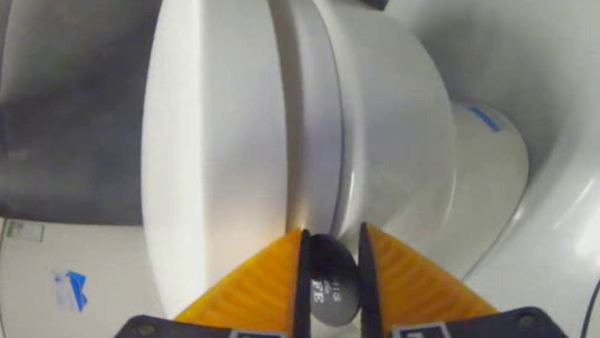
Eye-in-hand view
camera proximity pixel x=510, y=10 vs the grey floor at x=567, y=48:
The grey floor at x=567, y=48
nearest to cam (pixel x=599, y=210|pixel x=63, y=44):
Pixel x=599, y=210
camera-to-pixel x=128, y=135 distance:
682 millimeters
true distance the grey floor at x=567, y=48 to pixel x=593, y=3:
75 millimeters
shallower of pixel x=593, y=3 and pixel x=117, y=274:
Pixel x=593, y=3
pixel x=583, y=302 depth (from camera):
272 millimeters
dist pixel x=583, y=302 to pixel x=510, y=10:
446 millimeters
